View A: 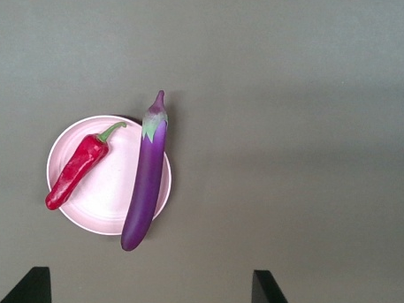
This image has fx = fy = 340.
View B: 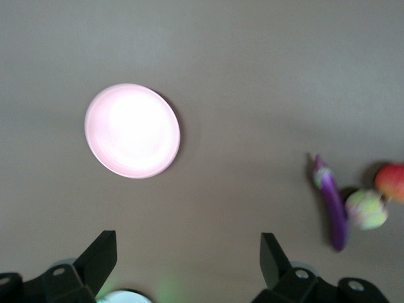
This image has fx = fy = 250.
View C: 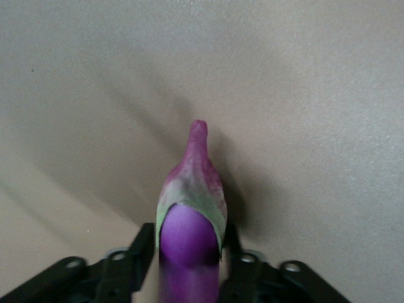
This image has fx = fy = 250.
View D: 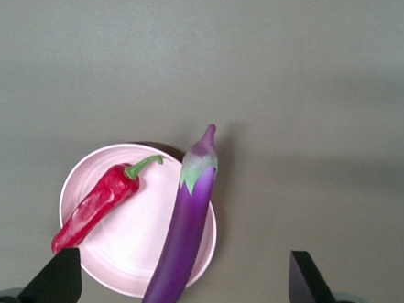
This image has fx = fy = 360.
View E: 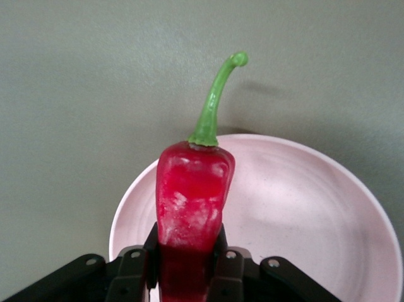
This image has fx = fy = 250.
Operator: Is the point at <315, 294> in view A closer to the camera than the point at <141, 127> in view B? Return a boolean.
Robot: False
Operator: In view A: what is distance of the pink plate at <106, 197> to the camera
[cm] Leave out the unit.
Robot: 55.7
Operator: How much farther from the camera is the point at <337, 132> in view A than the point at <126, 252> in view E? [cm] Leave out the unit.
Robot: 43.9
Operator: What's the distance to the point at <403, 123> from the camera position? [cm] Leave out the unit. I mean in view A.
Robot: 56.2
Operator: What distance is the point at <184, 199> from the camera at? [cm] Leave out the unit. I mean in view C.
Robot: 11.3
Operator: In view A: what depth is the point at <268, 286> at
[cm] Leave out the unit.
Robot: 13.3
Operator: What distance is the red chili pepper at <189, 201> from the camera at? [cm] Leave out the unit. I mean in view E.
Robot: 11.4
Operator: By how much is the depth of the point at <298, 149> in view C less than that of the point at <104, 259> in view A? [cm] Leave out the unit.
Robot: 45.8
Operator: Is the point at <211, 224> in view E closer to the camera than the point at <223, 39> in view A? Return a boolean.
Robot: True
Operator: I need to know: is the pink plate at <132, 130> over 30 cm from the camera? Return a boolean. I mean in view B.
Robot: True
